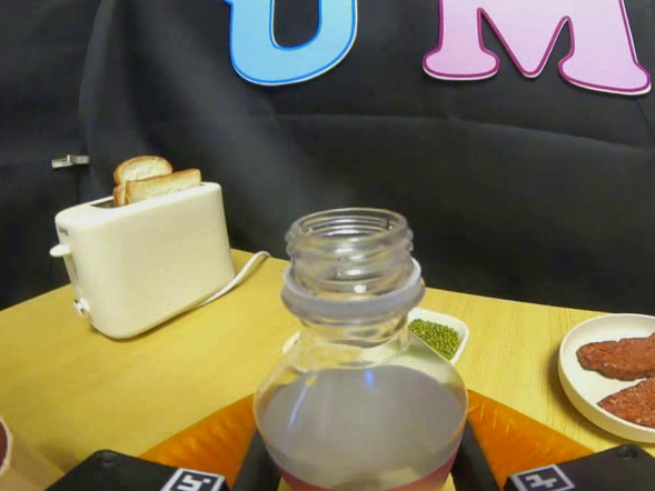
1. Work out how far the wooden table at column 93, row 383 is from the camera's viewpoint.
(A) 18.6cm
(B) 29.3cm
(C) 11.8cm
B
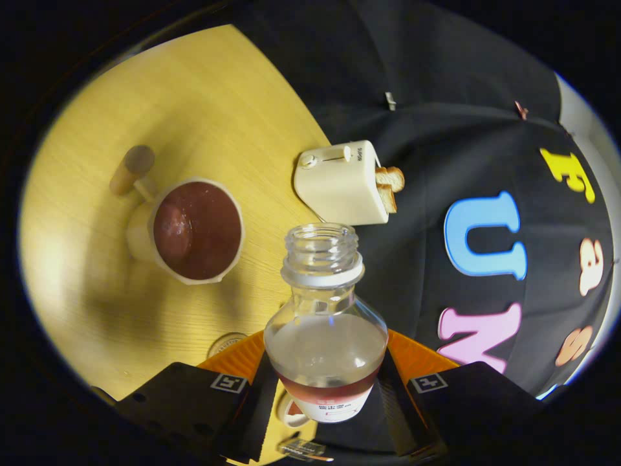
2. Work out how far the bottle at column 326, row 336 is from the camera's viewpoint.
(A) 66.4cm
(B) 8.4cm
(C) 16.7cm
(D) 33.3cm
B
